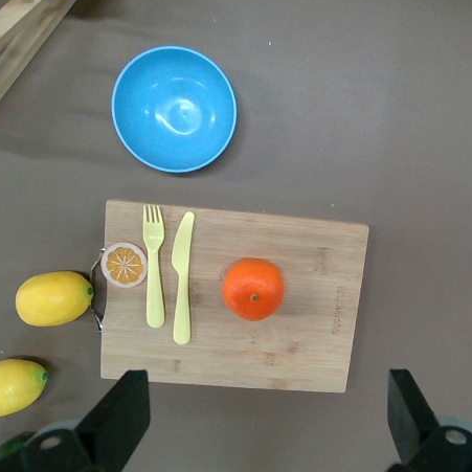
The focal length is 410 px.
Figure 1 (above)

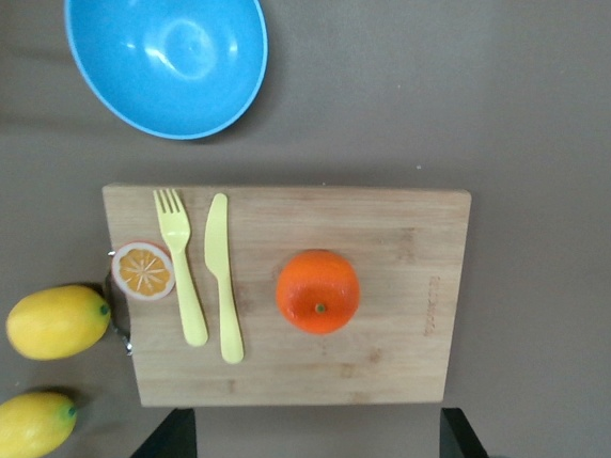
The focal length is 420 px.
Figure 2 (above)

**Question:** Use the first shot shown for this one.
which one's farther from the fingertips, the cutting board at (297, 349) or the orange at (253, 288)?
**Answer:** The cutting board.

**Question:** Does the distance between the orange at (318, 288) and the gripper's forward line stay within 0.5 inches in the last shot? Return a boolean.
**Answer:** False

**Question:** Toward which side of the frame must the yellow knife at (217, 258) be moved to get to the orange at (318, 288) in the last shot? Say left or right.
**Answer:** Right.

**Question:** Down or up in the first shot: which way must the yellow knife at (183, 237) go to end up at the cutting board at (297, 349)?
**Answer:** Down.

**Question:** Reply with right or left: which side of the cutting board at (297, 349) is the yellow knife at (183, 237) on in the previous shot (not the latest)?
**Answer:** Left.

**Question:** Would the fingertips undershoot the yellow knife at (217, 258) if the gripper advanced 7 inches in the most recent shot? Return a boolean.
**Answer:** True

